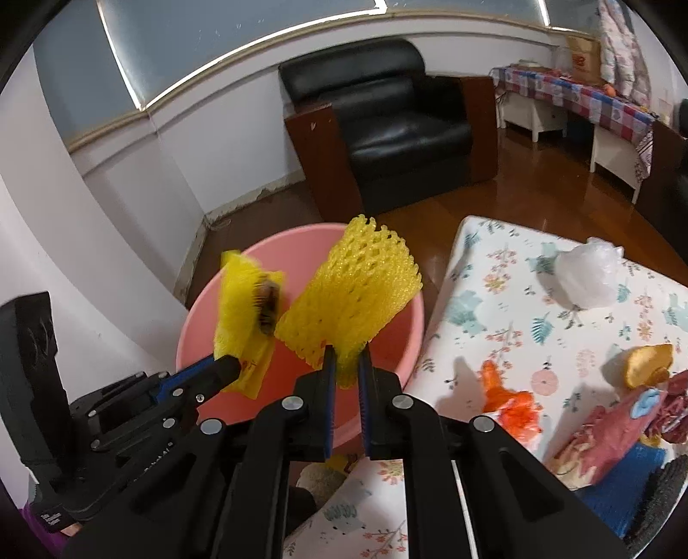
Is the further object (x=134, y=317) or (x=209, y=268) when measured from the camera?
(x=209, y=268)

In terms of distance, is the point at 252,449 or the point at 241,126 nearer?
the point at 252,449

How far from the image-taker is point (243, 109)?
4.107 ft

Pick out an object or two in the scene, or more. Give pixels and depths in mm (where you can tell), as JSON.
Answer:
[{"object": "black armchair", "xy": [404, 125], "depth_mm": 966}, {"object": "yellow foam fruit net", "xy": [357, 293]}, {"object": "floral cloth", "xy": [516, 310], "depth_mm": 183}, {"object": "white plastic bag", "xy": [589, 275]}, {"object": "peel", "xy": [649, 363]}]

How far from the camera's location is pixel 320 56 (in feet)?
3.397

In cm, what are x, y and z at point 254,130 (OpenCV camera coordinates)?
(-56.3, -94.5, 137.4)

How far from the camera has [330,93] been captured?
43.74 inches

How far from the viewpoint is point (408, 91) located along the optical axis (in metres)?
1.103

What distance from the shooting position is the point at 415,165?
96.3 cm

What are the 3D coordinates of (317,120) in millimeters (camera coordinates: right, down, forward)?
(-98, -567, 791)

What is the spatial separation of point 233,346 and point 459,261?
204mm

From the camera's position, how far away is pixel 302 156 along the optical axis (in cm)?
88.1

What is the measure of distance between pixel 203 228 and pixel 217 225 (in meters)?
0.102

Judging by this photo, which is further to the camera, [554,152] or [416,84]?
[554,152]

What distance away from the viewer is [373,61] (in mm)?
1046

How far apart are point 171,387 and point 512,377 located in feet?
0.744

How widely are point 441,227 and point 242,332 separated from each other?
0.987 meters

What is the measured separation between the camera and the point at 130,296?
1.992 ft
